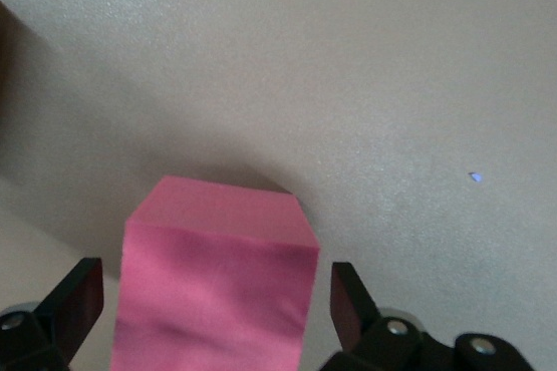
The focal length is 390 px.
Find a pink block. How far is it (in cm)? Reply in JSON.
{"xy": [211, 291], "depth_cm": 11.8}
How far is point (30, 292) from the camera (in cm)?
18.1
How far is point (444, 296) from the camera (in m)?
0.185
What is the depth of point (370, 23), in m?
0.169
